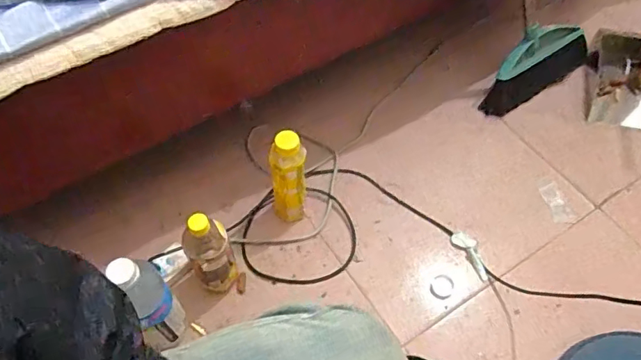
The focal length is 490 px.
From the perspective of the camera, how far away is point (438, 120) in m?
1.074

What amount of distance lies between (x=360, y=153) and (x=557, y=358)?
0.513 meters

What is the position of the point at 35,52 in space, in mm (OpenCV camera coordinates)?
(-338, -151, 579)

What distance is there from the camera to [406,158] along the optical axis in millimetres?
1019

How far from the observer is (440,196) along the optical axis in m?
0.973

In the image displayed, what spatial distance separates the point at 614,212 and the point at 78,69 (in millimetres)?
942

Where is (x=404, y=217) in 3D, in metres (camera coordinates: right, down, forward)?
(0.163, 0.072, 0.948)

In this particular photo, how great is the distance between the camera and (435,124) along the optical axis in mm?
1067

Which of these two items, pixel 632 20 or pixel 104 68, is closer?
pixel 104 68

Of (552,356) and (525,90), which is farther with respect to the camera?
(525,90)

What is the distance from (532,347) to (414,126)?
0.491 m

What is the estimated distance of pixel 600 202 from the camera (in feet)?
3.128

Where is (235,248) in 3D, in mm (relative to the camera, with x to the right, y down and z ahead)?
(-155, 125, 892)

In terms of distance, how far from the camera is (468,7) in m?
1.062

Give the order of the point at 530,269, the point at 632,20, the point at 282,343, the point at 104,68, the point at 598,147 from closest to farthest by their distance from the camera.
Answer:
the point at 282,343 → the point at 104,68 → the point at 530,269 → the point at 598,147 → the point at 632,20

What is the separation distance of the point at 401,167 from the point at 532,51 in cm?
36.7

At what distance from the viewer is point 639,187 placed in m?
0.966

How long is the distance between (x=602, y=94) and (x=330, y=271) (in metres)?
0.737

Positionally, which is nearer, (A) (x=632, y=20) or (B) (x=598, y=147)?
(B) (x=598, y=147)

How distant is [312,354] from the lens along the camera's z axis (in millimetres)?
453

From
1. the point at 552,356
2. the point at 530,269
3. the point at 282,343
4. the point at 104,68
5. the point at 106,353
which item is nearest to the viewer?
the point at 106,353

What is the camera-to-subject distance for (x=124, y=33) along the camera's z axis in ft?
2.011

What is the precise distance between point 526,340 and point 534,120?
48.7 centimetres
